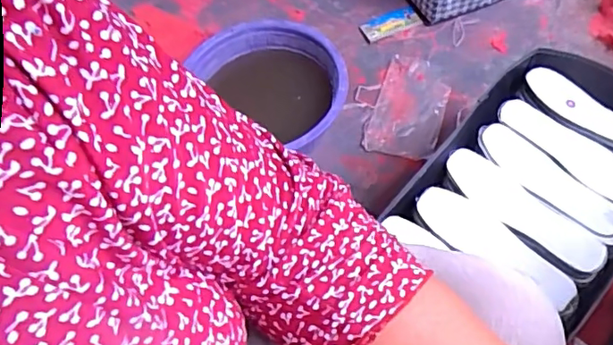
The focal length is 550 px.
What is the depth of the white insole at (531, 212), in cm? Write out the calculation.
Endpoints: (448, 159), (600, 269)
Physical span ≈ 25.1 cm
Span in the image = √((600 − 448)² + (269 − 159)²) = 188 px
Depth = focal length × physical span ÷ span in the image = 550 × 25.1 ÷ 188 = 73.4 cm
